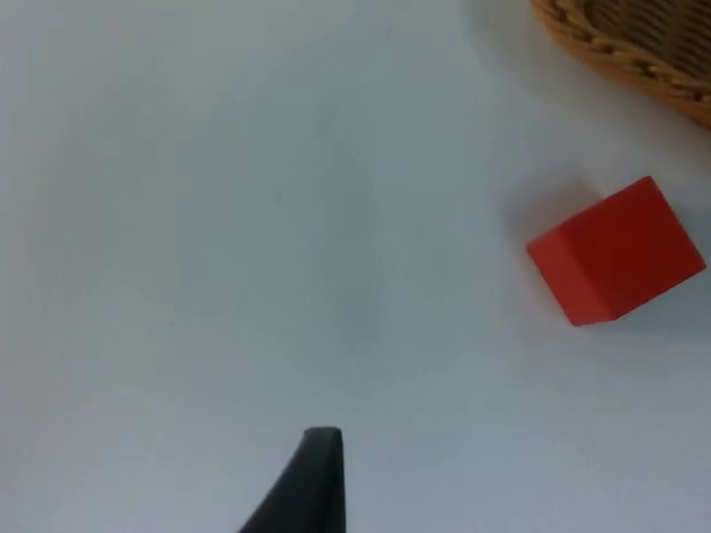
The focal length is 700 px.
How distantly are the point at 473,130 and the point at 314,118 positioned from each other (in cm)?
8.2

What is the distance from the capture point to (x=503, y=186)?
359 mm

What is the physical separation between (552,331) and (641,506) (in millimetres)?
92

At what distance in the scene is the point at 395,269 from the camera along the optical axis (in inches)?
13.73

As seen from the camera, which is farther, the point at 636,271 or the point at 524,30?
the point at 524,30

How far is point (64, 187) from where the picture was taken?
13.72 inches

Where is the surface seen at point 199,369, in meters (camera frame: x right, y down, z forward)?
(-0.075, 0.049, 0.336)

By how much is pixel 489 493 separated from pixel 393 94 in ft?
0.672

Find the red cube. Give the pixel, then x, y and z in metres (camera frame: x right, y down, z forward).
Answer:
(615,251), at (0.113, -0.006, 0.305)

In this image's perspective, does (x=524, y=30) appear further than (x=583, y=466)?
Yes

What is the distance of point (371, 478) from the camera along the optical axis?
1.084 feet

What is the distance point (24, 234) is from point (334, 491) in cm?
29.8

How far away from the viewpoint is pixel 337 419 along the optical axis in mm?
335

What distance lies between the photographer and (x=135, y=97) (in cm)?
35.8

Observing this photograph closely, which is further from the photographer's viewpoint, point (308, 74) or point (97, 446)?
point (308, 74)

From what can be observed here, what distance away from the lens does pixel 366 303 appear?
345 mm

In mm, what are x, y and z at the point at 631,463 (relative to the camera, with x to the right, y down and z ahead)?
(133, 95, 337)

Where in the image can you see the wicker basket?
(630, 45)

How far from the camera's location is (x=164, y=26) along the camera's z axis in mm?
366
